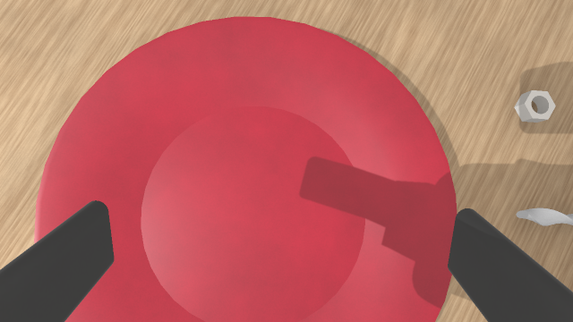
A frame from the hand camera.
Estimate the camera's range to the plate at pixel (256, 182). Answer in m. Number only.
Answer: 0.231
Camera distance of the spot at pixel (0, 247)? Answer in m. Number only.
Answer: 0.219
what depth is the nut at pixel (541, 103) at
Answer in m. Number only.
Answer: 0.252
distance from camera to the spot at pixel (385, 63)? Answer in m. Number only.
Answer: 0.251
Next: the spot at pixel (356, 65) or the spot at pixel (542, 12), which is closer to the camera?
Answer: spot at pixel (356, 65)
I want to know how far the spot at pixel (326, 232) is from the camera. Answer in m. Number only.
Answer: 0.232
